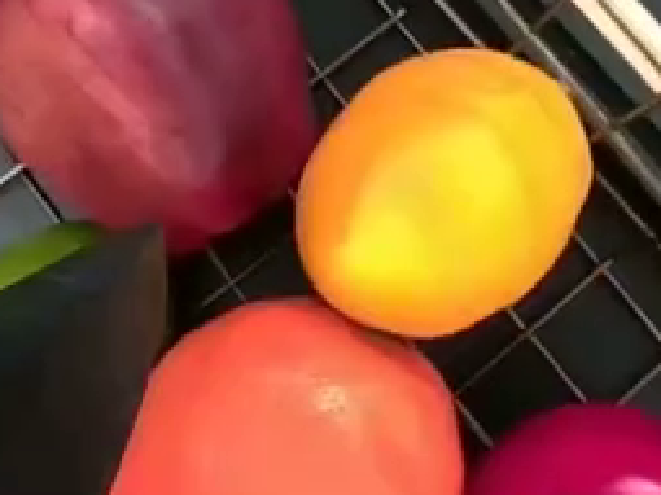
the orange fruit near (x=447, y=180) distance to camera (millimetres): 152
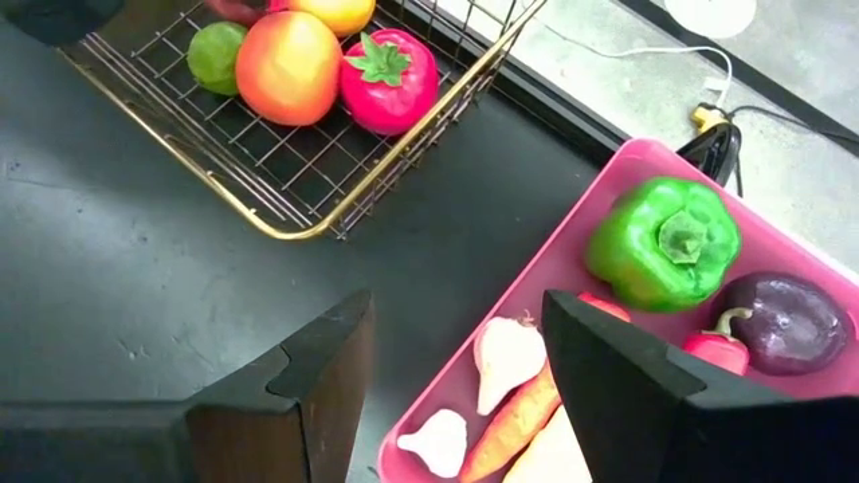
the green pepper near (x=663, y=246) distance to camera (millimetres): 244
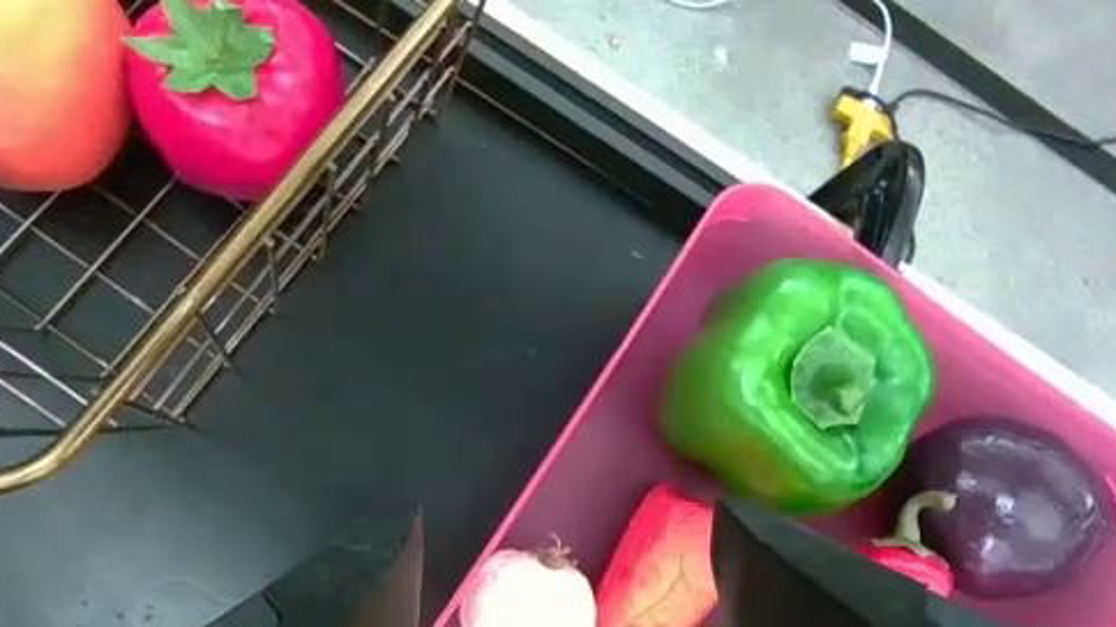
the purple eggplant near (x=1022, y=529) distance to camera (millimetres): 239
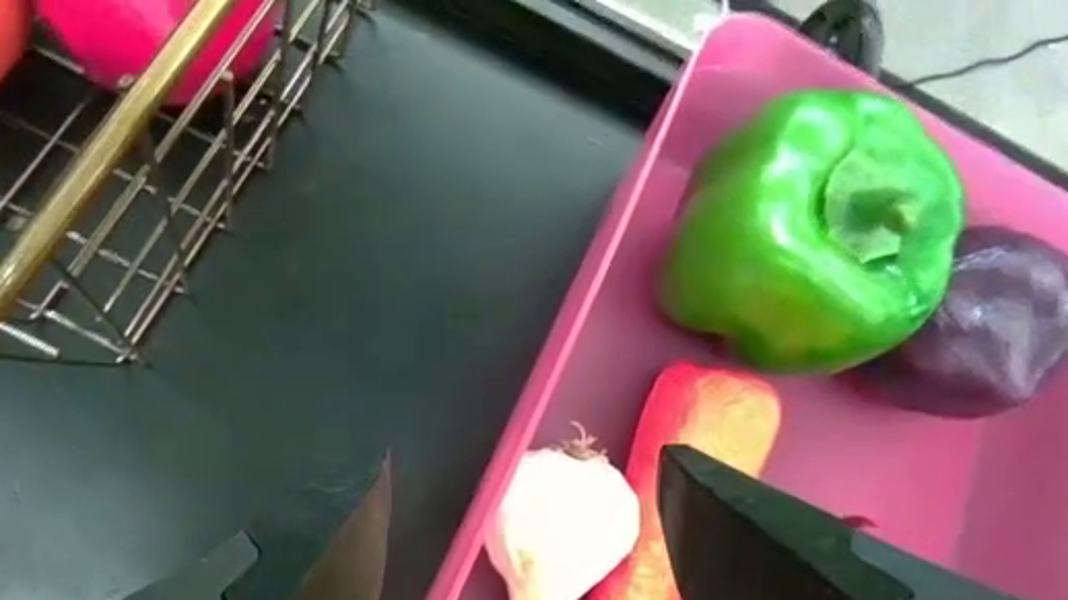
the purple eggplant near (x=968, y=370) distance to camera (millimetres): 201
